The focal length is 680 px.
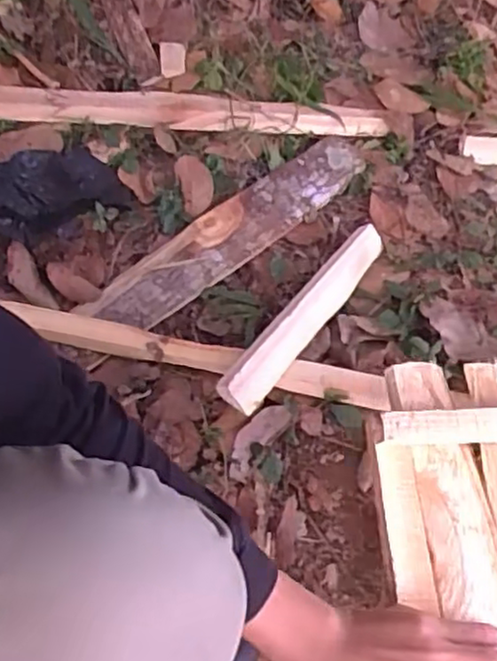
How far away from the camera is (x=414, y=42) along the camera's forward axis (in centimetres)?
115.8

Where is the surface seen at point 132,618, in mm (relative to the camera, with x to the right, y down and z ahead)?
(-46, 112, 273)

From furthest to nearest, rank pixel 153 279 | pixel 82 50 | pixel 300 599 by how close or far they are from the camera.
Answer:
pixel 82 50, pixel 153 279, pixel 300 599

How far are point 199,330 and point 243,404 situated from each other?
0.138 metres

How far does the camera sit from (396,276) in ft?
3.127

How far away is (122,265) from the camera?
3.021 ft

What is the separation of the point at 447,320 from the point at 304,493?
30.1 cm

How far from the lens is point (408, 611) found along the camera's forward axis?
49.7 centimetres

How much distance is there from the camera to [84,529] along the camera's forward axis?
283 mm

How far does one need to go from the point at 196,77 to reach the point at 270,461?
1.966 ft

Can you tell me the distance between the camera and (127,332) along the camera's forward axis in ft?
2.768

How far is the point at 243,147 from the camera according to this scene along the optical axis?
1.019m

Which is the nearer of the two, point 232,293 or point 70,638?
point 70,638

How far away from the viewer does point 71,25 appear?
103.4cm

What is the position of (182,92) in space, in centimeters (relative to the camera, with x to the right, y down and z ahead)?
(-10.3, -37.1, 102.8)

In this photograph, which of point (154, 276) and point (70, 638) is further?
point (154, 276)

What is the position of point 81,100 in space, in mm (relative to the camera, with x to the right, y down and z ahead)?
(-251, -345, 985)

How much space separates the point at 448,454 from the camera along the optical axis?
0.568 metres

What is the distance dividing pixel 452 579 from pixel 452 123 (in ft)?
2.519

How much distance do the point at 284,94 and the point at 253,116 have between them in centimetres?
7.7

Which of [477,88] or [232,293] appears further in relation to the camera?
[477,88]

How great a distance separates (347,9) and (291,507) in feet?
2.780

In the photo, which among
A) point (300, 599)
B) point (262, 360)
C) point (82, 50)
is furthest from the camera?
point (82, 50)
